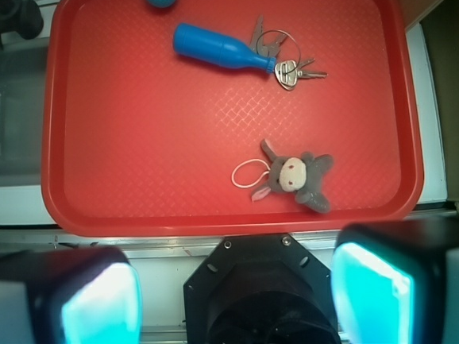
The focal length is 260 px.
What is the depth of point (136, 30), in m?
0.328
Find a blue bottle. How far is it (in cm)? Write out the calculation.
Pixel: (217, 49)
Edge pixels: (174, 36), (274, 65)
Span in pixels = √((274 - 174)² + (65 - 36)²) = 104 px
Actual span ≈ 12.2 cm
Distance from the camera = focal length × actual span / span in pixels = 260 × 12.2 / 104 = 30.5 cm
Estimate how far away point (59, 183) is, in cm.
30.5
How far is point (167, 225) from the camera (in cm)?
29.5
